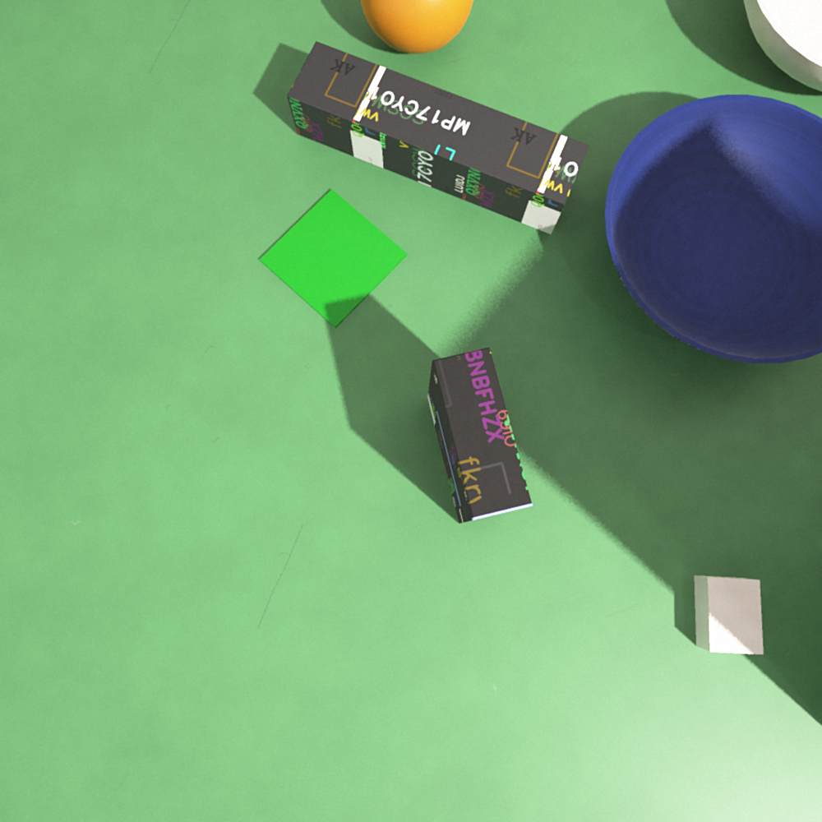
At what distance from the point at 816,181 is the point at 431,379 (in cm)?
27.5

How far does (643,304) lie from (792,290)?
0.377 ft

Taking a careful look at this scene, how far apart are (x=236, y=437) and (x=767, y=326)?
1.072 ft

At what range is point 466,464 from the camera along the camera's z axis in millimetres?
298

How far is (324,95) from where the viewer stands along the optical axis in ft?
1.267

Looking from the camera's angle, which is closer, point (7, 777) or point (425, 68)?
point (7, 777)

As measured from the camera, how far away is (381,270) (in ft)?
1.326

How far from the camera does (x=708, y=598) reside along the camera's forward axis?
352 millimetres

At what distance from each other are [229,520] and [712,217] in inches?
13.93

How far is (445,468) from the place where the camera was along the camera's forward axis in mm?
378

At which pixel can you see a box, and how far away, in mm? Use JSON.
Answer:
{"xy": [476, 436], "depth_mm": 300}

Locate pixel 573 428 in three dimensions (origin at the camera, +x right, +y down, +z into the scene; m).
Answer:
(0.098, 0.011, 0.387)

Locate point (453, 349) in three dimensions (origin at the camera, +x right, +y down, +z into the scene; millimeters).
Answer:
(26, -38, 397)

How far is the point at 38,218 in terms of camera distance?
1.356 ft

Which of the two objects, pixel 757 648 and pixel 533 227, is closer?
pixel 757 648

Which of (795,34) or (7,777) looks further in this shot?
(795,34)

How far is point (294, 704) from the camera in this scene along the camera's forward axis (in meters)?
0.357

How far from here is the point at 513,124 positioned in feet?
1.256
